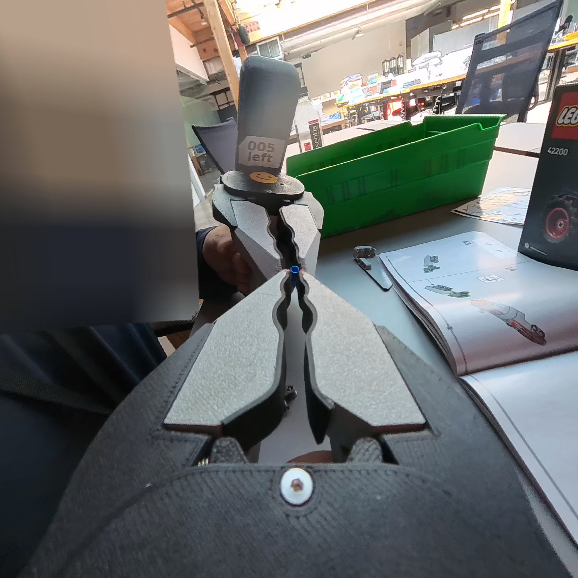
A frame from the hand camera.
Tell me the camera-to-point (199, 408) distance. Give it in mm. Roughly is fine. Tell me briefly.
Point (199, 408) is at a depth of 67 mm.

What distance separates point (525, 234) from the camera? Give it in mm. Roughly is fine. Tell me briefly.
In this image, the depth of point (525, 234) is roughly 259 mm.

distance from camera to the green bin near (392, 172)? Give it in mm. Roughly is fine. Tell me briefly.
The green bin near (392, 172) is at a depth of 379 mm.

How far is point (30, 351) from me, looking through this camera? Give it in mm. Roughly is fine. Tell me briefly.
Point (30, 351) sits 195 mm from the camera.

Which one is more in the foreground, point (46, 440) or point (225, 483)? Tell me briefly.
Between point (225, 483) and point (46, 440), the nearer to the camera turns out to be point (225, 483).

